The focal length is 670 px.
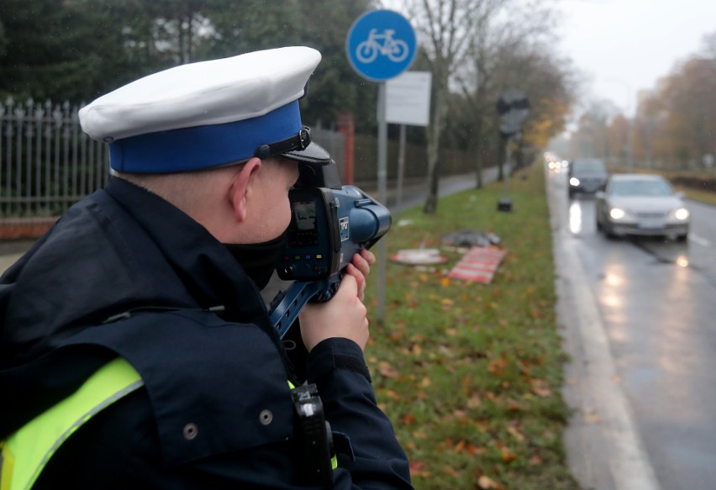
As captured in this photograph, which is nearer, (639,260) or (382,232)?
(382,232)

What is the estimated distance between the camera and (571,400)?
4777 mm

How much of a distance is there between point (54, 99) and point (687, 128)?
1656cm

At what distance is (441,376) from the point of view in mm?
4922

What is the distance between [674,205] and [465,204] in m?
8.35

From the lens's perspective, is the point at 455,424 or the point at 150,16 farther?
the point at 150,16

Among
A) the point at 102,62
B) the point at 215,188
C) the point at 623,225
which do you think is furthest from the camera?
the point at 623,225

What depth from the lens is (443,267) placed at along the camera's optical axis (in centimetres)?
916

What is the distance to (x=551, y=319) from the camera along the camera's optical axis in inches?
274

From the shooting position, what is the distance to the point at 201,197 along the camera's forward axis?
43.3 inches

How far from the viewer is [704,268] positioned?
11.0m

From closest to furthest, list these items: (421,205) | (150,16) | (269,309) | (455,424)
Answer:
(269,309) < (455,424) < (150,16) < (421,205)

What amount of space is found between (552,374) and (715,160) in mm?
31041

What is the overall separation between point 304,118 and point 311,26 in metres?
1.69

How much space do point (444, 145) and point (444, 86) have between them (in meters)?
14.8

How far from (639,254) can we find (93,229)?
12691 mm

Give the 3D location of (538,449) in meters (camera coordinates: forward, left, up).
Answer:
(3.88, -1.04, -1.18)

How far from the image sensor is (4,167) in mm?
8914

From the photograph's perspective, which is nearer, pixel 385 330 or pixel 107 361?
pixel 107 361

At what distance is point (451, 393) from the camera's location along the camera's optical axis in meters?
4.64

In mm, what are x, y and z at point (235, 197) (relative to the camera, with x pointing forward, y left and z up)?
(1110, 202, 79)

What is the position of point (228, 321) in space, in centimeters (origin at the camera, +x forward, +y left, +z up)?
(108, 21, -12)

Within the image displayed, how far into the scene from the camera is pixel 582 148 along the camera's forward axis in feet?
138
